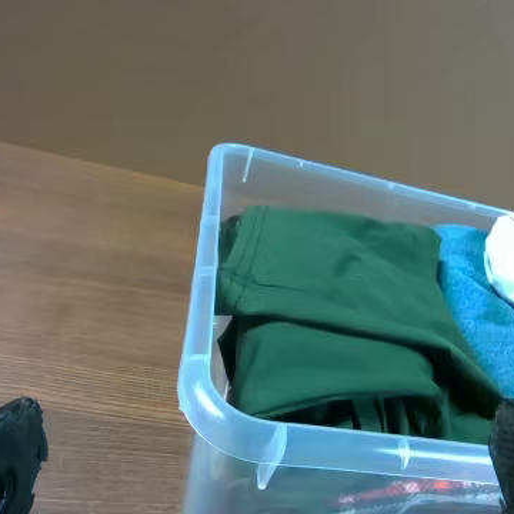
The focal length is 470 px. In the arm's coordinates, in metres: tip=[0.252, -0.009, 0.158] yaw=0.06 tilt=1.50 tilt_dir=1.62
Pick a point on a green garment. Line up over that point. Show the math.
Green garment: at (334, 287)
Where the gripper would land: below the picture
Offset right in the picture ≈ 0.044 m
Offset up in the picture ≈ 0.125 m
Picture right, in the arm's axes = (cos(yaw), sin(yaw)) = (cos(0.06), sin(0.06)) = (0.998, 0.060)
Picture up, in the arm's axes = (-sin(yaw), cos(yaw)) = (-0.060, 0.998)
Move = offset right * picture right + offset up * picture up = 0.044 * (0.998, 0.060) + 0.125 * (-0.060, 0.998) = (0.036, 0.127) m
New position = tip + move = (0.252, -0.009) + (0.036, 0.127) = (0.288, 0.118) m
Length of the move = sqrt(0.036^2 + 0.127^2) = 0.132 m
Lined up to begin with (within 0.02 m)? 0.132 >= 0.02, so no
